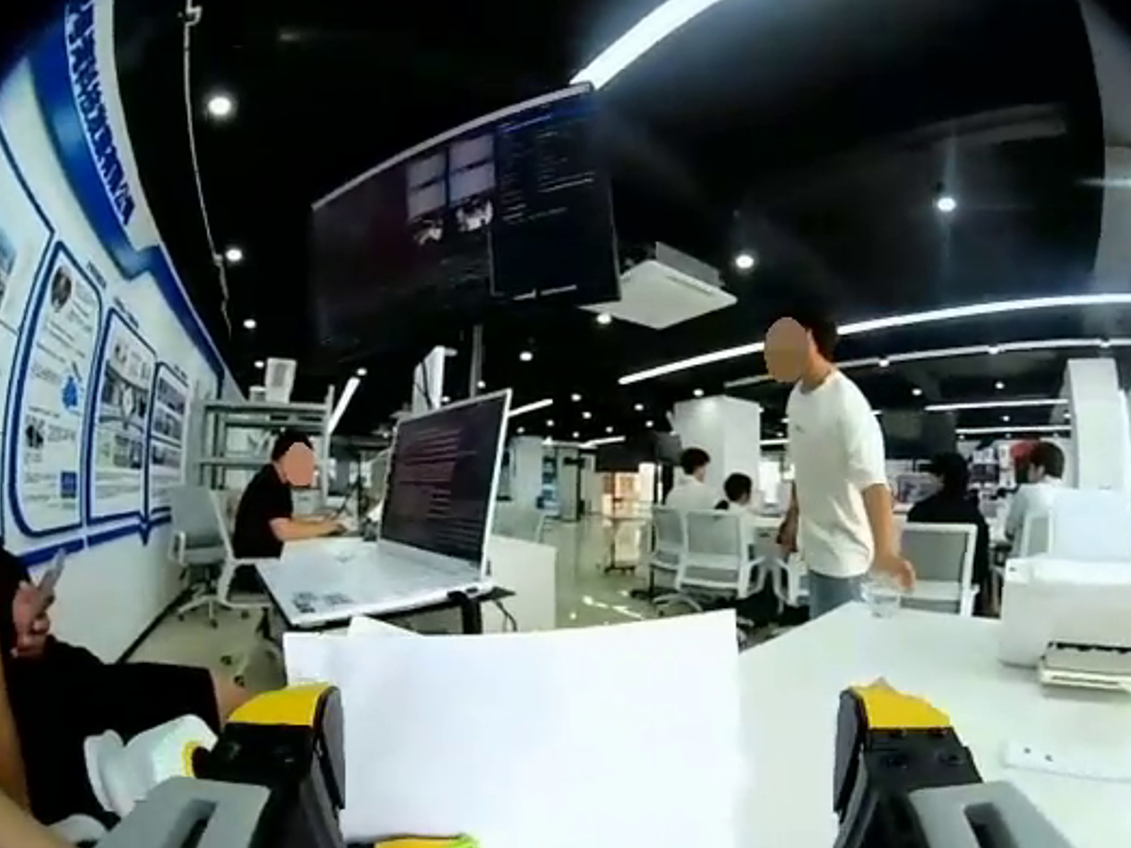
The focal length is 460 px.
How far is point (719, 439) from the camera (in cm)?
591.8
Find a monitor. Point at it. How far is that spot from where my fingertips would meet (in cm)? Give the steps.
Where the fingertips would meet: at (625, 674), depth: about 12.8 cm
Monitor: at (445, 452), depth: about 65.1 cm
Ahead = object depth - fingertip depth = 65.1 - 12.8 = 52.3 cm
Right of the fingertips: about -22.2 cm
Down from the fingertips: about -11.1 cm
Distance = sqrt(ahead^2 + right^2 + down^2) = sqrt(52.3^2 + (-22.2)^2 + (-11.1)^2) = 57.9 cm
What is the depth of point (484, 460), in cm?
57.4
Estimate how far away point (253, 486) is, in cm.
189.3
